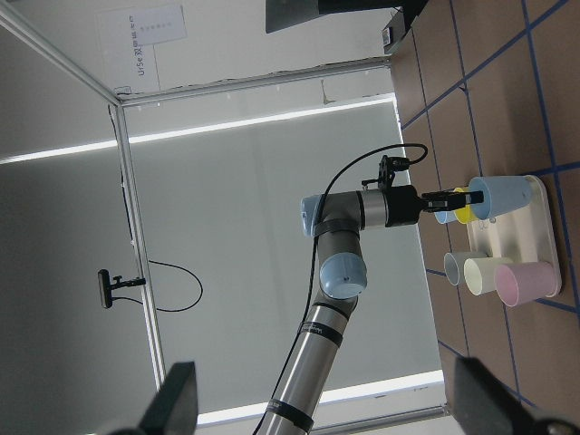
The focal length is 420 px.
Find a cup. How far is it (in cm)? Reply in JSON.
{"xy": [522, 283], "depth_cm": 71.7}
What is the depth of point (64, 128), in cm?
242.5
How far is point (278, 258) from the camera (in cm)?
241.8
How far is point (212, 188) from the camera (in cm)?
241.8
